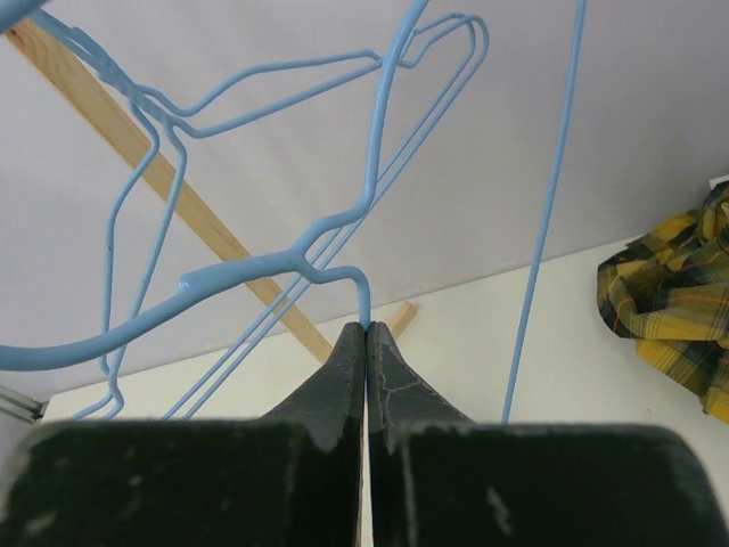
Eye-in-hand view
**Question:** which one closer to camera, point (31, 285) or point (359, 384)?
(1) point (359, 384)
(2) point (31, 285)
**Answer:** 1

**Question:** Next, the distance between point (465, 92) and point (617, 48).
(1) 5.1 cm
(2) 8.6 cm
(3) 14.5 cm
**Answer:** 3

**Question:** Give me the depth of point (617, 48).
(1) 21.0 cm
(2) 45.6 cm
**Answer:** 2

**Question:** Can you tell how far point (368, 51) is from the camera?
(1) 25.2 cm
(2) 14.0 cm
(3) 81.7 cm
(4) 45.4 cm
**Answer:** 4

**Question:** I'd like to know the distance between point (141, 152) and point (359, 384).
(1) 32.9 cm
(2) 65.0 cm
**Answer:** 1

